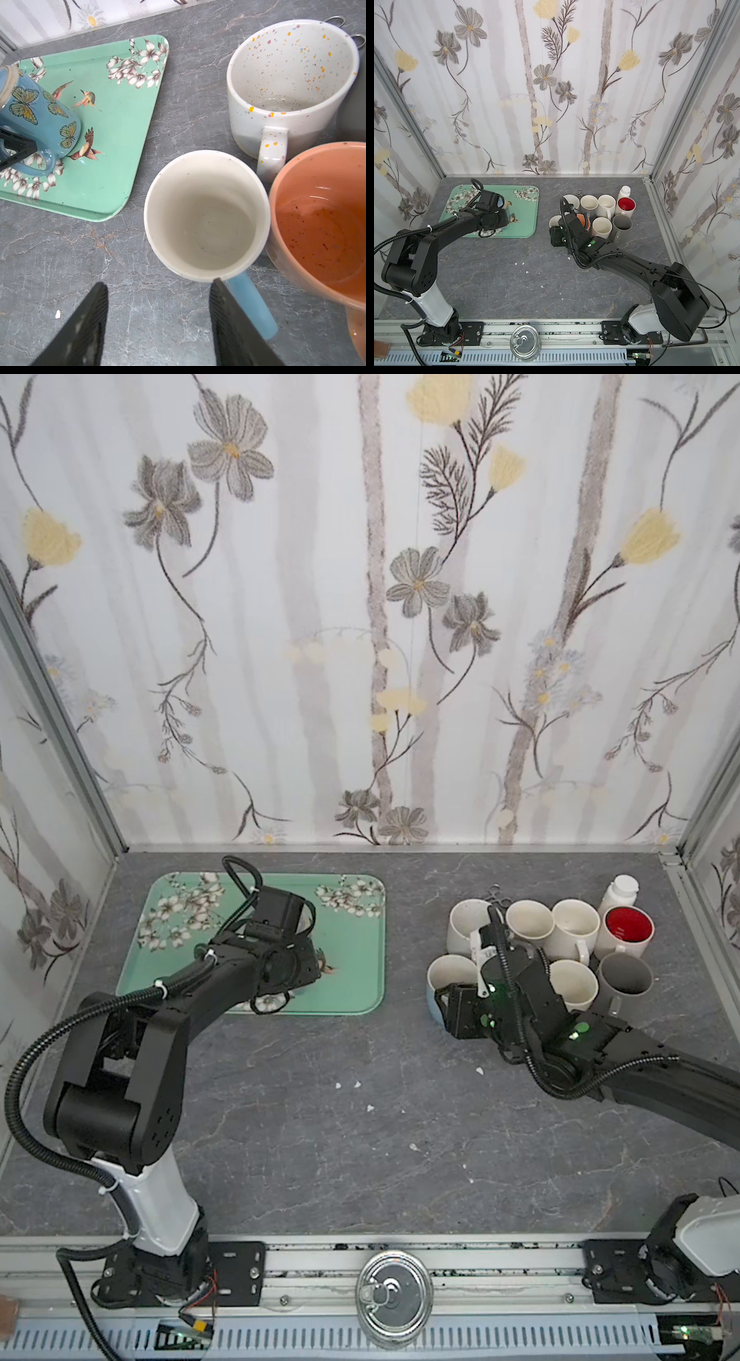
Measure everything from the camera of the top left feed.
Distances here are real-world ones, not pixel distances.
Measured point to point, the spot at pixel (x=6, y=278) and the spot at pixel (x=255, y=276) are 13.5 inches apart.
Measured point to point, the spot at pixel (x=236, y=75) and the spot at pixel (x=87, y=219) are 9.0 inches apart.
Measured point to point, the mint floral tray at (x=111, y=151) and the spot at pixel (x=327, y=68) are 10.3 inches apart.
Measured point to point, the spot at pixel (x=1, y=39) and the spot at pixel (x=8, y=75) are 19.7 inches apart.
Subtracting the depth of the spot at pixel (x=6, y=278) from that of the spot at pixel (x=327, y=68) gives -3.6 inches.
